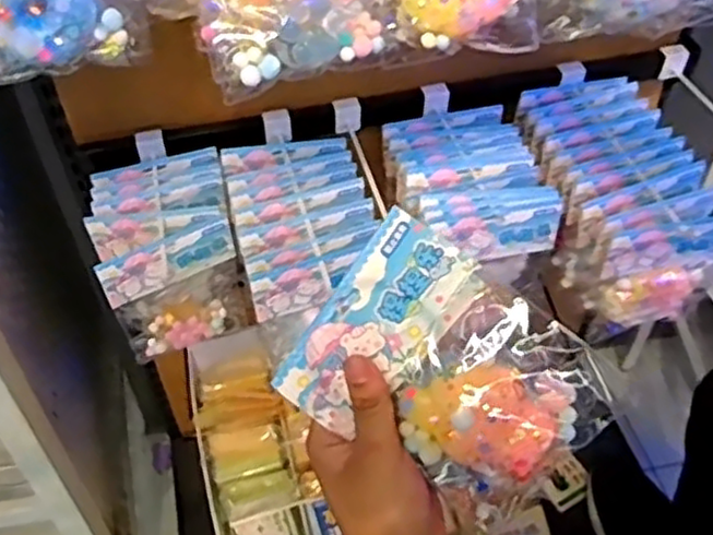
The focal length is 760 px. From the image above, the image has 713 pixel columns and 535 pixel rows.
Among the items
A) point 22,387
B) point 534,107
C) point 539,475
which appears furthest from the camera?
point 539,475

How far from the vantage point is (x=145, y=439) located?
4.013 ft

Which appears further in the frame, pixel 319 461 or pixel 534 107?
pixel 534 107

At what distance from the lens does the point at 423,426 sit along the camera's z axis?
44.2 centimetres

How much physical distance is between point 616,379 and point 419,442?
101.0 centimetres

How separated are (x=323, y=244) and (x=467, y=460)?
0.282 m

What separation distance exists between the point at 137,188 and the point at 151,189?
0.59 inches

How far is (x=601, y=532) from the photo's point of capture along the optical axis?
1041 millimetres

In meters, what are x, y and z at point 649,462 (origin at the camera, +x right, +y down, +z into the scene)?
(0.476, 0.318, 1.261)

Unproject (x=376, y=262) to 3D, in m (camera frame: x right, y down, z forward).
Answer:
(0.011, -0.003, 0.441)

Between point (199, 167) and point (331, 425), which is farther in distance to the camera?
point (199, 167)

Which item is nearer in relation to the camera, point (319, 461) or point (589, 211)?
point (319, 461)

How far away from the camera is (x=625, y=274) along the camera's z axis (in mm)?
721

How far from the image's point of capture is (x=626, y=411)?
130.8 centimetres

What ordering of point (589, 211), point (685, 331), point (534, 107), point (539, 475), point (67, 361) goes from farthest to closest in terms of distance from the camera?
point (685, 331), point (539, 475), point (67, 361), point (534, 107), point (589, 211)

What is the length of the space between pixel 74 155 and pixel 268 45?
36.0 centimetres

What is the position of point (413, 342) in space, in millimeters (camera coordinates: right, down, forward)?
(33, 44, 449)

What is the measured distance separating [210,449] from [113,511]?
17.6 cm

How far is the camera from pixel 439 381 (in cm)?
43.4

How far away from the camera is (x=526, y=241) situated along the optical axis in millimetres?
733

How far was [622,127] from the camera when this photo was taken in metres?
0.786

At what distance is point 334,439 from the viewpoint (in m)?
0.452

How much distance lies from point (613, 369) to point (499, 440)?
1.013 m
